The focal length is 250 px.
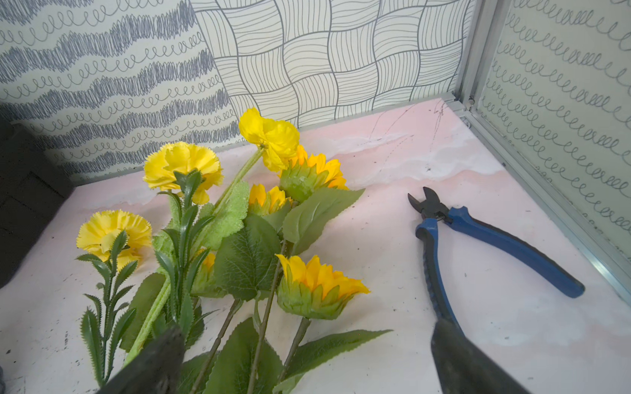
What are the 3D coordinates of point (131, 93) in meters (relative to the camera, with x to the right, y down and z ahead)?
(-0.283, -0.148, 0.374)

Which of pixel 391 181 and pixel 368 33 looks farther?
pixel 368 33

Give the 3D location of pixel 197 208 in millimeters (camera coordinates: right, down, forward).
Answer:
(-107, 10, 226)

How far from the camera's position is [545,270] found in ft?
0.750

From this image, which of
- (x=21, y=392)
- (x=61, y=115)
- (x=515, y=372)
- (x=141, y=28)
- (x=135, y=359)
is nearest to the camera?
(x=135, y=359)

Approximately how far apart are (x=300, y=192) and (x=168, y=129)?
30.8 cm

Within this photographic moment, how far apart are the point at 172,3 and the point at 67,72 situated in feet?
0.614

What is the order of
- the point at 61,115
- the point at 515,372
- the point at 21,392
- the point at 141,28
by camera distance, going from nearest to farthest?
the point at 515,372
the point at 21,392
the point at 141,28
the point at 61,115

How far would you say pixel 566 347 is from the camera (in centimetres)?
20.2

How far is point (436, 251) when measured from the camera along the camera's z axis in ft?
0.798

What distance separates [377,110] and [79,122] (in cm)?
50.0

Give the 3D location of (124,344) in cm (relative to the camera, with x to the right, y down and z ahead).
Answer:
(-15.7, 11.3, 20.2)

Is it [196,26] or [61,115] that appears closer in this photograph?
[196,26]

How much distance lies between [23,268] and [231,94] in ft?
1.219

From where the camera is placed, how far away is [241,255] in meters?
0.216

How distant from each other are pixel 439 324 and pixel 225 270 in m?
0.160

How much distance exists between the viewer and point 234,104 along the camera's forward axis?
412 millimetres

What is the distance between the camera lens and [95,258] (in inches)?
10.47

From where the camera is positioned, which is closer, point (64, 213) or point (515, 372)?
point (515, 372)

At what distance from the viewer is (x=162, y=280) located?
10.41 inches

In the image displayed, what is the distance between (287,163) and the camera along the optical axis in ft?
0.861

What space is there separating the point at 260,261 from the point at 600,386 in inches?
10.19

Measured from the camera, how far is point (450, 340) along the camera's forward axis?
8.8 cm
